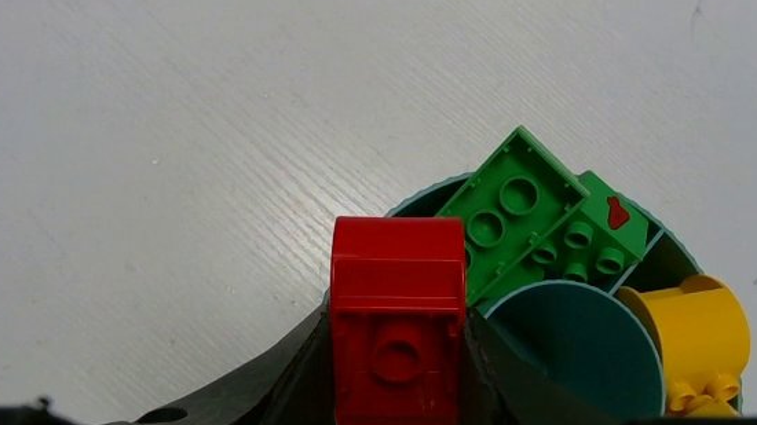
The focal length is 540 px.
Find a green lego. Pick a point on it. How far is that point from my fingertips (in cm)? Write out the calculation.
Where the fingertips would meet: pixel (398, 319), depth ≈ 14.9 cm
Green lego: pixel (520, 195), depth ≈ 17.5 cm
Ahead = object depth − fingertip depth = 17.5 − 14.9 = 2.6 cm
Right of the fingertips ≈ 3.9 cm
Down from the fingertips ≈ -3.7 cm
Straight-line distance = √(ahead² + right² + down²) = √(2.6² + 3.9² + (-3.7)²) = 6.0 cm
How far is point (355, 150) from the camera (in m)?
0.28
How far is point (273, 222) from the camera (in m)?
0.27
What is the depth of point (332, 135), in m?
0.28
